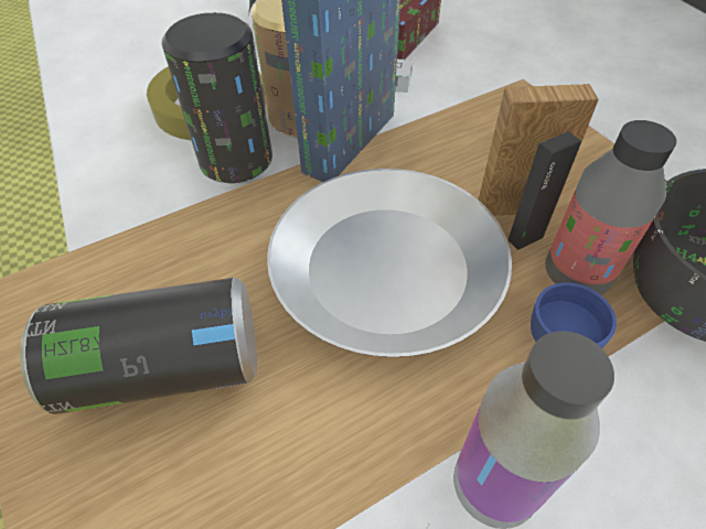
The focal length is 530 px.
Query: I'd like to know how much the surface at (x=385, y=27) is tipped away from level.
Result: 90°
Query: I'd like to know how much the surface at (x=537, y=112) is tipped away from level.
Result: 90°
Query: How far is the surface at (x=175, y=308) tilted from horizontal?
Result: 0°
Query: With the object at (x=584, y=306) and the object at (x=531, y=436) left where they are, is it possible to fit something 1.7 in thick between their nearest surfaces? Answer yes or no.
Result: yes
